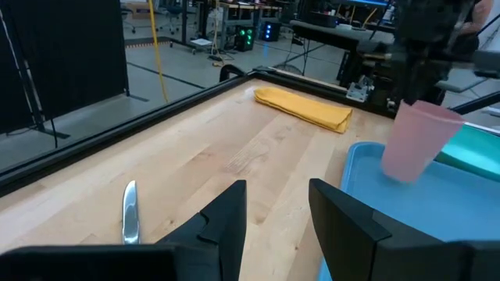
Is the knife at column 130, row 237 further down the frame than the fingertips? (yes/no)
Yes.
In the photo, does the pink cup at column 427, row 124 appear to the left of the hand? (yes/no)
No.
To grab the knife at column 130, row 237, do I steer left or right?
left
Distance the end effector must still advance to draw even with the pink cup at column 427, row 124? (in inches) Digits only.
8.8
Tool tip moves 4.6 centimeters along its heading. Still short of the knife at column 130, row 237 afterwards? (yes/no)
Yes.
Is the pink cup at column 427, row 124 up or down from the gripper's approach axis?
down
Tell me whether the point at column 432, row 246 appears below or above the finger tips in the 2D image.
Below.
